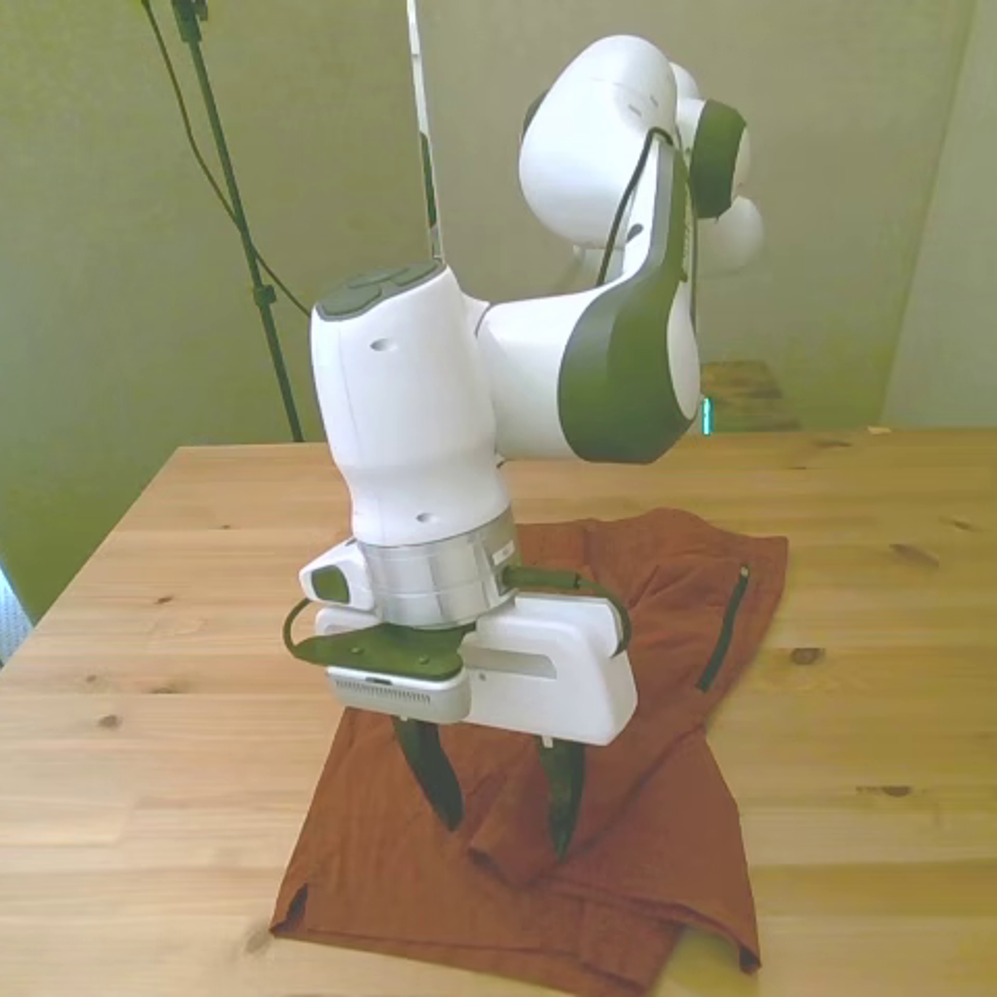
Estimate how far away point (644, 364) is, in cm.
42.2
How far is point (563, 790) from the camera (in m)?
0.476
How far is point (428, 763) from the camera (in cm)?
52.2
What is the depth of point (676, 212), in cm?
50.8
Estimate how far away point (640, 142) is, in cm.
54.8
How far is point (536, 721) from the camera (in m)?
0.448
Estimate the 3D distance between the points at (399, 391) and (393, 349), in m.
0.019
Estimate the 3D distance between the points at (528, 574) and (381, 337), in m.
0.142
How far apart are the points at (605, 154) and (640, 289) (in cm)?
16.0
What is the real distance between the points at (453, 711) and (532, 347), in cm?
21.3
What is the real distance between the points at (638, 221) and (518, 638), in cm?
26.1
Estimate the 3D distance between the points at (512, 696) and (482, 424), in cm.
15.0
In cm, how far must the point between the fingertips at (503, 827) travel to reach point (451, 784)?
4.5
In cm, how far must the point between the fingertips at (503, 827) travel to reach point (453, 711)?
10.1
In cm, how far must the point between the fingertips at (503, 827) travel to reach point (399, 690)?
11.6
